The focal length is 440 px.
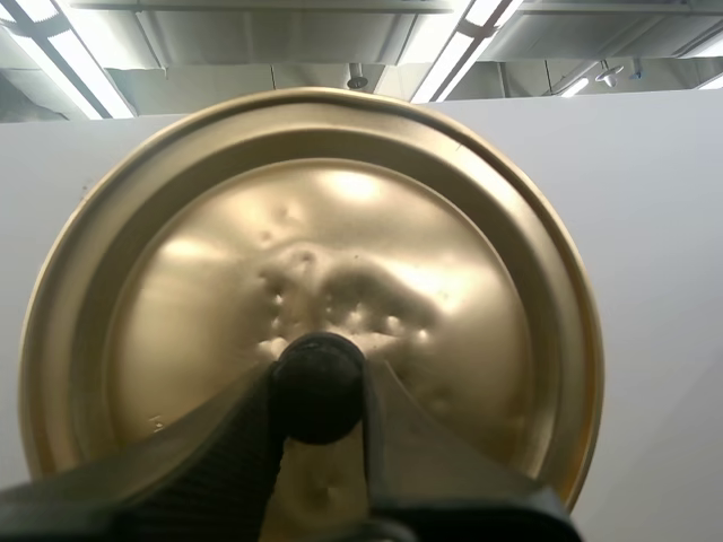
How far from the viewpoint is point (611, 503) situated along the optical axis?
46.5 cm

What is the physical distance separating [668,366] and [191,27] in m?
2.409

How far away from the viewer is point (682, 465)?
0.482 m

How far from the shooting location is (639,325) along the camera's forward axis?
0.480 meters

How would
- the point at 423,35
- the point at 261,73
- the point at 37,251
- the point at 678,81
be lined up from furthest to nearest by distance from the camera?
the point at 678,81, the point at 261,73, the point at 423,35, the point at 37,251

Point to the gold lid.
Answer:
(305, 226)

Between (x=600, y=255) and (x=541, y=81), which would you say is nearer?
(x=600, y=255)

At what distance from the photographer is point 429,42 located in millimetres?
2487

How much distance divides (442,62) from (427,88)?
0.283 meters

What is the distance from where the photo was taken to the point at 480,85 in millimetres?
3654

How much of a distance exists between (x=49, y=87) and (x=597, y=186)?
303.6cm

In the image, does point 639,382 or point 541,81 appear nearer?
point 639,382

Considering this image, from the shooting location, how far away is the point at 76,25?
197.0 centimetres

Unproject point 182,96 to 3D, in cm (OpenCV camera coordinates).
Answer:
(-111.8, -103.7, 260.7)

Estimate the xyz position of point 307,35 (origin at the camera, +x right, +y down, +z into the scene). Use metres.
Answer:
(-0.325, -1.238, 2.304)

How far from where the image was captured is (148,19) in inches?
79.37

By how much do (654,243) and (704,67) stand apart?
13.728ft

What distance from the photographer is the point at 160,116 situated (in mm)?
401
